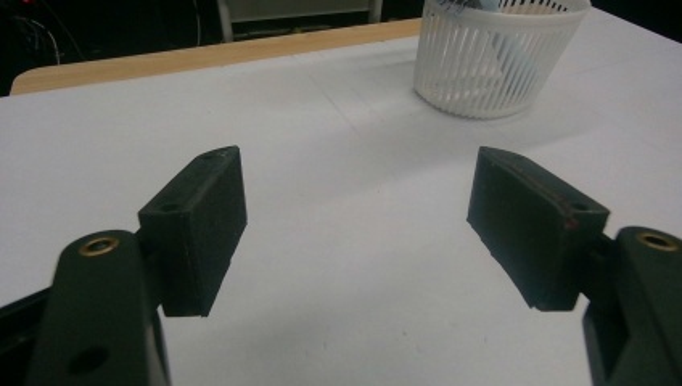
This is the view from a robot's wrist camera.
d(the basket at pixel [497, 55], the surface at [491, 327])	208 mm
